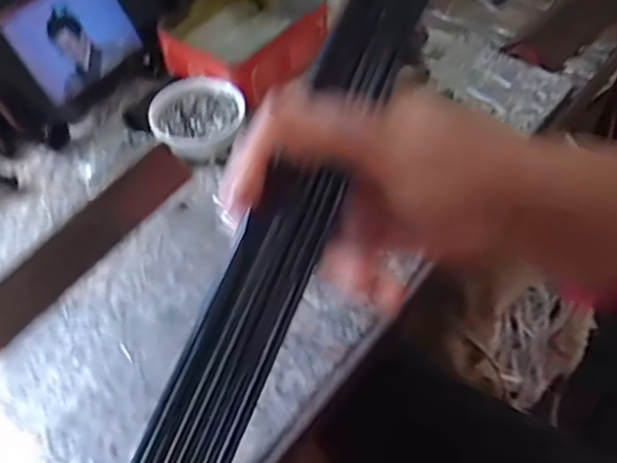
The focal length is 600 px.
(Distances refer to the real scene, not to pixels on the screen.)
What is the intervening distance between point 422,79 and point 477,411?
0.29 m

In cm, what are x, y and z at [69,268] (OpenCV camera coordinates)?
(-16.3, 2.5, 40.1)

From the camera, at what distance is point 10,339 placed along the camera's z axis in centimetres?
36.8

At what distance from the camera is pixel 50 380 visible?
349 mm

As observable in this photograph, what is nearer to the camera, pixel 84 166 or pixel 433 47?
pixel 84 166

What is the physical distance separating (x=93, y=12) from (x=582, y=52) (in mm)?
433

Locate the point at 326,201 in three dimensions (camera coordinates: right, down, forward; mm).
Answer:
(6, -11, 231)

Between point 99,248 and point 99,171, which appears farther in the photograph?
point 99,171

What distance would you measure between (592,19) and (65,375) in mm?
601

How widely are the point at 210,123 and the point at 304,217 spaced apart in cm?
25.5

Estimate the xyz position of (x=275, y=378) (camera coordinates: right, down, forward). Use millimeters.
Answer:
(-20, 85, 349)

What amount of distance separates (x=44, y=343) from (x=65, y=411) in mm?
51

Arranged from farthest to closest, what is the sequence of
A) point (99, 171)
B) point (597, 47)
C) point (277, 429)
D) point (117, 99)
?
1. point (597, 47)
2. point (117, 99)
3. point (99, 171)
4. point (277, 429)

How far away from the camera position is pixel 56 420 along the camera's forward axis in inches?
13.11

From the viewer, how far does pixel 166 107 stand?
0.47 meters

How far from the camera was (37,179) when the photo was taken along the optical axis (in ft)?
1.50

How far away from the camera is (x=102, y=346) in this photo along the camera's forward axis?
0.36m

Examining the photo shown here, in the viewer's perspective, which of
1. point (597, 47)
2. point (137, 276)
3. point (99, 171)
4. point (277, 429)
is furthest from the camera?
point (597, 47)

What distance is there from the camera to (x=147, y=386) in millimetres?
347

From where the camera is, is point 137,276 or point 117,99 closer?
point 137,276

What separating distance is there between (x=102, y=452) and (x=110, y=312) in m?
0.09

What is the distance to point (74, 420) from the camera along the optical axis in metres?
0.33

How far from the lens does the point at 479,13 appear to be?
0.63 metres
